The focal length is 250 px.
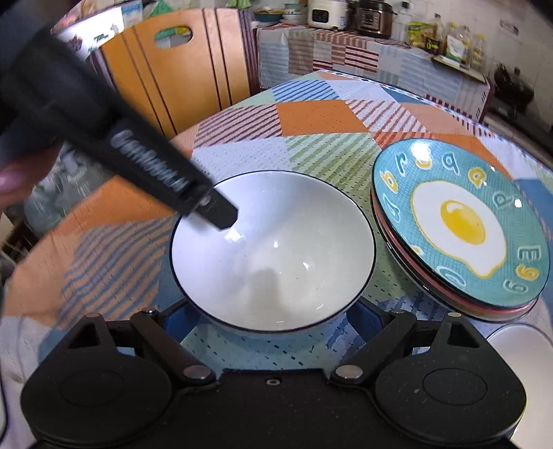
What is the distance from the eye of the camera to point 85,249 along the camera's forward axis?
224mm

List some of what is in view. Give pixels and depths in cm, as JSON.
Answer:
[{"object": "teal fried-egg plate", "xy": [459, 225], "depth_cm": 19.0}, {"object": "wooden chair", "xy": [180, 69], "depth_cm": 46.7}]

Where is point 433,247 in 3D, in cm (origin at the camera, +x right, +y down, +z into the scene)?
(13.0, 0.6, 17.9)

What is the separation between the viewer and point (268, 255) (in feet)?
0.527

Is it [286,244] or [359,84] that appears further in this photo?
[359,84]

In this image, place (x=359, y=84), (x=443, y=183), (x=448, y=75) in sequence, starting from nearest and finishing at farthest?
(x=443, y=183), (x=359, y=84), (x=448, y=75)

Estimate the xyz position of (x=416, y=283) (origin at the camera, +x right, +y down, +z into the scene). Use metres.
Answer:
(0.099, 0.030, 0.154)

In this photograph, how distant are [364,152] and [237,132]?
0.582 feet

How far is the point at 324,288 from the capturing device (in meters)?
0.135

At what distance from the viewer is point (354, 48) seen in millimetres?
995

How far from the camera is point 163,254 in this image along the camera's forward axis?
21.6cm

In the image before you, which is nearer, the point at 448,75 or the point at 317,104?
the point at 317,104

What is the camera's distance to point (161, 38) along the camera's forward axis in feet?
1.303

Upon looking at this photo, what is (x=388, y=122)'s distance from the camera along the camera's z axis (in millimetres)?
355

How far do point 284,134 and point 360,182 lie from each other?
0.438 feet

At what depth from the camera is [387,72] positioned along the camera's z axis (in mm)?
983

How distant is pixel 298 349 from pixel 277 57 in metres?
1.641

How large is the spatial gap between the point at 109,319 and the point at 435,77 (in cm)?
137.7
